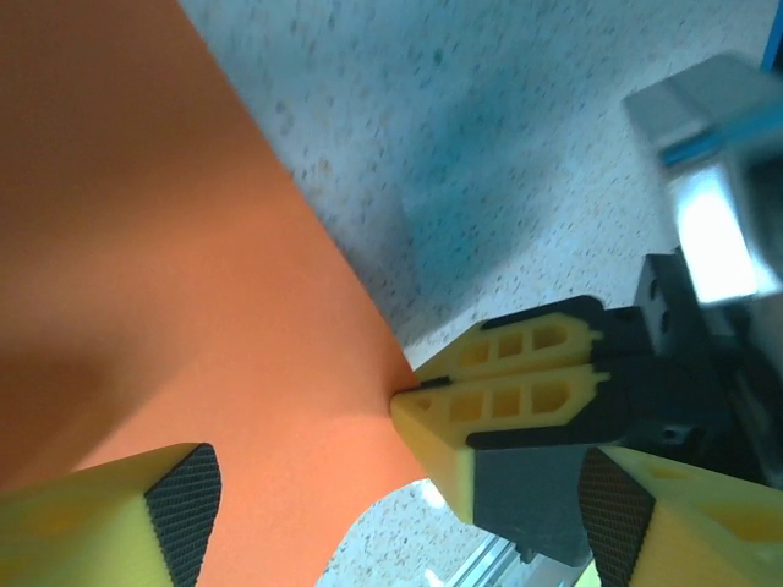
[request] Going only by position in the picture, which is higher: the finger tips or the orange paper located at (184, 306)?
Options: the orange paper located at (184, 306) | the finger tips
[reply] the orange paper located at (184, 306)
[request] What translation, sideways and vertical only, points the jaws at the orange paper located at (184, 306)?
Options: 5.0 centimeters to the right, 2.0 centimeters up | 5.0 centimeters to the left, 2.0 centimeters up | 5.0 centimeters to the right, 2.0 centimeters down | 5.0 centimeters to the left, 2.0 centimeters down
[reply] 5.0 centimeters to the left, 2.0 centimeters up
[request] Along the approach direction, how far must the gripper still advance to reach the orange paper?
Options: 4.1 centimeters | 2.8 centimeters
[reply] 2.8 centimeters
